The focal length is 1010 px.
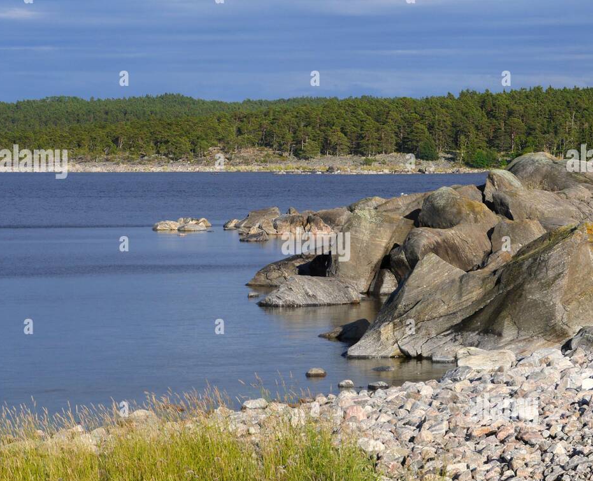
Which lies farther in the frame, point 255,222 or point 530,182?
point 255,222

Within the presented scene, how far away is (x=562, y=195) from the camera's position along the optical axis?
36396 mm

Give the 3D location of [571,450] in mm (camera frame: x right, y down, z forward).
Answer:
(3245, 2474, 11762)

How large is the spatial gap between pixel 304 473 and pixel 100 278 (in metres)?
29.1

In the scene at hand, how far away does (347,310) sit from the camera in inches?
1139

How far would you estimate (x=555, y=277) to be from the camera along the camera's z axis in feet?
65.2

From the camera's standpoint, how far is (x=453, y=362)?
66.4 ft

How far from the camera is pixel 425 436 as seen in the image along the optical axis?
12.9m

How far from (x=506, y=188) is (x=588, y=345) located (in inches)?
692

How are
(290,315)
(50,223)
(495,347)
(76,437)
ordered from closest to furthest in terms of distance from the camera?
1. (76,437)
2. (495,347)
3. (290,315)
4. (50,223)

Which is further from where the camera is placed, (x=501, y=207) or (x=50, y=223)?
(x=50, y=223)

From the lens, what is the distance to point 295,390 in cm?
1845

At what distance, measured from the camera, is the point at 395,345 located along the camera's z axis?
2126 centimetres

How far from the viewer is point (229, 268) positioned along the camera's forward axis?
1628 inches

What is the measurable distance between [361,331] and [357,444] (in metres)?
13.0

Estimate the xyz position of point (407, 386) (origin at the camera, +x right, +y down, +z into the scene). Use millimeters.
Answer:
(1854, 2445, 16770)

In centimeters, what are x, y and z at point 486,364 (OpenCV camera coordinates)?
(343, 223, 1808)

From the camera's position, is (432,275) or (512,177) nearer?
(432,275)

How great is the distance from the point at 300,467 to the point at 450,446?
264 centimetres

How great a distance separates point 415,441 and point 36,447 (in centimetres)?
470

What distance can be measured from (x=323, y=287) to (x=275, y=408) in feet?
52.6

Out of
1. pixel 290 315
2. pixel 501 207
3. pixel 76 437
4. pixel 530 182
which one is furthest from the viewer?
pixel 530 182

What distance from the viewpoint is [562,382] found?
15251 millimetres
